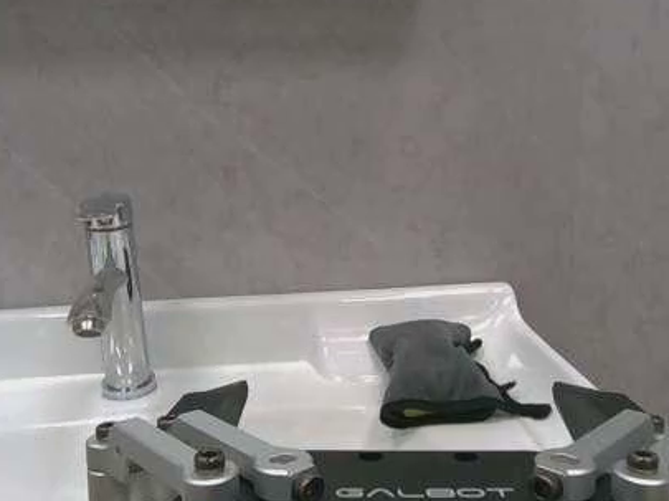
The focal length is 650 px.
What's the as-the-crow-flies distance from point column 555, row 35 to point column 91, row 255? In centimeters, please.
51.2 centimeters or so.
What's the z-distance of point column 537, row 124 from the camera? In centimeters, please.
About 68.8 centimeters from the camera.
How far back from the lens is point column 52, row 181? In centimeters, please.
Looks like 65.2 centimeters.
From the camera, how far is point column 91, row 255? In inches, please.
23.1 inches.
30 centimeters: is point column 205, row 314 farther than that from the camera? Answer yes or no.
Yes.
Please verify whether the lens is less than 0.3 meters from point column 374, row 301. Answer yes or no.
No.
